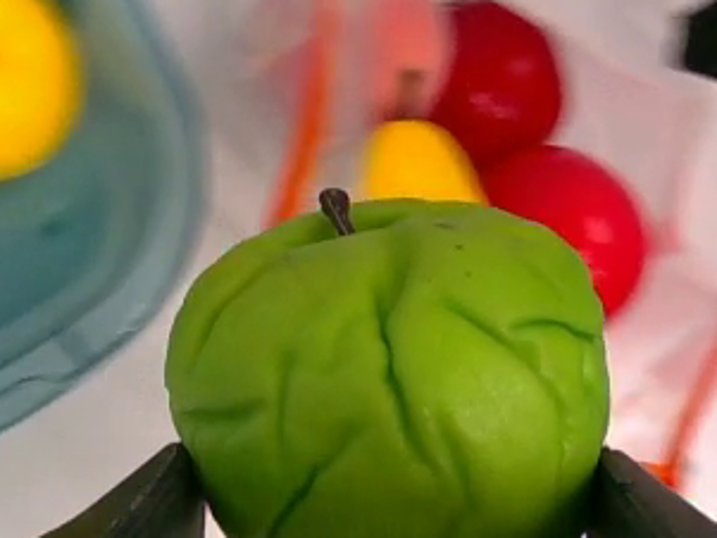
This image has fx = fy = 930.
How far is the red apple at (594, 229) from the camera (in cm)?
36.5
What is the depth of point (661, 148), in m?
0.476
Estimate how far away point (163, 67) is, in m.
0.324
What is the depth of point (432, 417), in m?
0.116
